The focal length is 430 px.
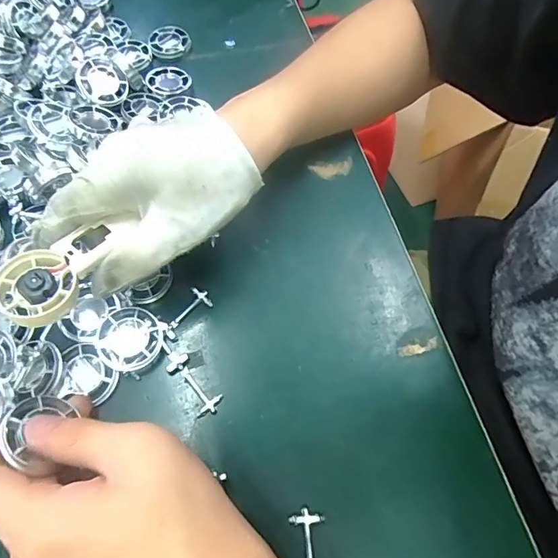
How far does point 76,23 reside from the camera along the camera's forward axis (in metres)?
0.368

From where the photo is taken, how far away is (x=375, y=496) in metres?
0.256

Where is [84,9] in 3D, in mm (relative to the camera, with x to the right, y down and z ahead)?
(-186, -259, 388)

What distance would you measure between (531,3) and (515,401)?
0.261m

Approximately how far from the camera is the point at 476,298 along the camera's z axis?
389 mm

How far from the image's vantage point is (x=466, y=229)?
0.460 meters

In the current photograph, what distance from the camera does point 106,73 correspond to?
1.082 ft

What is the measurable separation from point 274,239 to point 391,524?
187mm

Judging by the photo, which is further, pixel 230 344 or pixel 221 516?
pixel 230 344

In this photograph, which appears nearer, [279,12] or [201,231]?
[201,231]

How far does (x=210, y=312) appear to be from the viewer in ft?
0.939

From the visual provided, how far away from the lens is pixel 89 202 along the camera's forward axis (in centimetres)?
21.5

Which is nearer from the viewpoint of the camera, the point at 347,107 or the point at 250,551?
the point at 250,551

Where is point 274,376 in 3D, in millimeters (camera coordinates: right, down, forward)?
(-3, 60, 274)

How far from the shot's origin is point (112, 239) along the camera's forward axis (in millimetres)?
228

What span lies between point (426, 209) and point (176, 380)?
1.148 meters

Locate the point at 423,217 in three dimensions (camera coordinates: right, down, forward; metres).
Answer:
(0.412, -0.181, 1.274)

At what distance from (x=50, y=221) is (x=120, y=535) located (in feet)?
0.485

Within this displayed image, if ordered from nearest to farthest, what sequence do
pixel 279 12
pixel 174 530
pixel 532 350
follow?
pixel 174 530 → pixel 532 350 → pixel 279 12

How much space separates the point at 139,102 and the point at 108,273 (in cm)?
18.8

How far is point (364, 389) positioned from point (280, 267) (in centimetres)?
9.7

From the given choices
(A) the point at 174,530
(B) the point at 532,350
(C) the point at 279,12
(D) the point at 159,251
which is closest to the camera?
(A) the point at 174,530

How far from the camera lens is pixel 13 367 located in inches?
9.73
